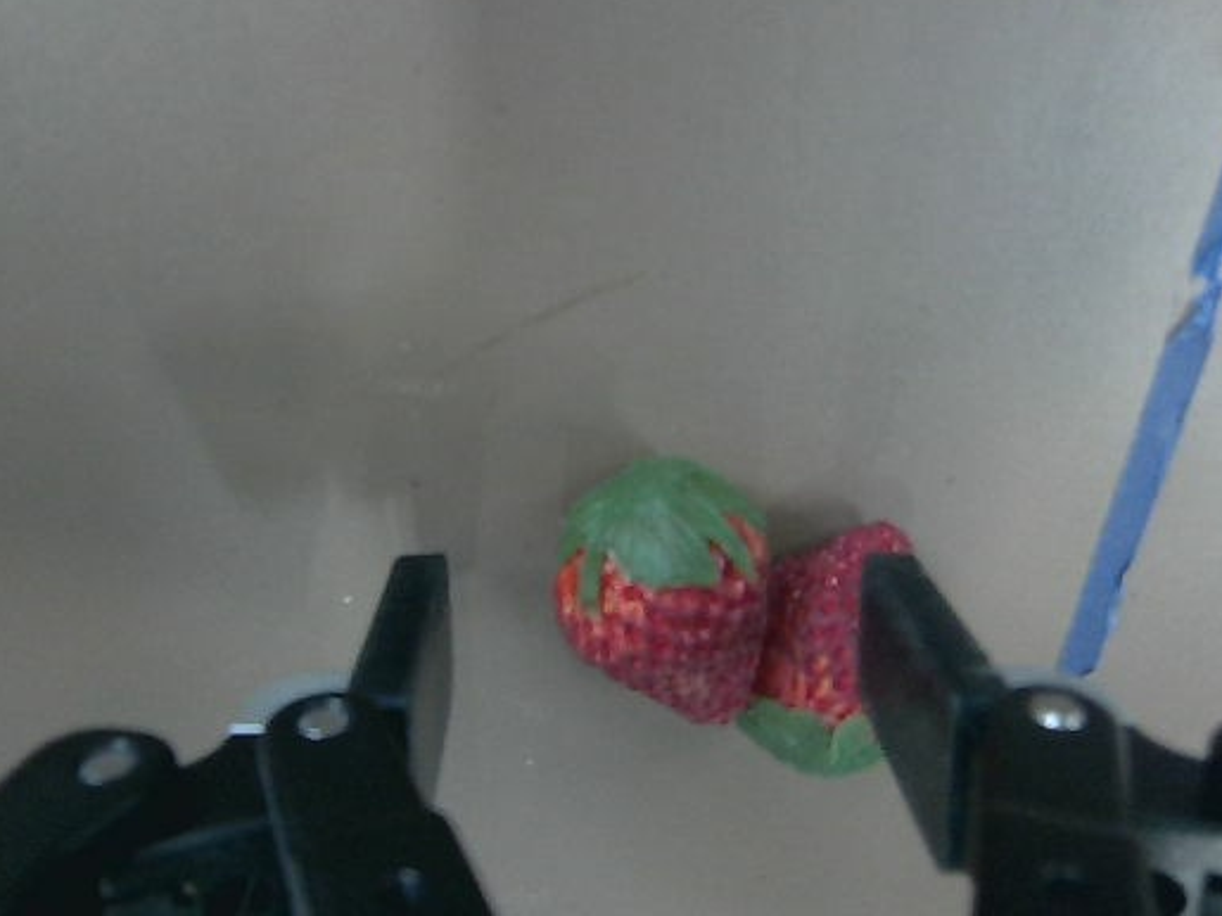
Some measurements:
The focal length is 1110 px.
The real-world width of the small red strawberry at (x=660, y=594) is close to 29 mm.
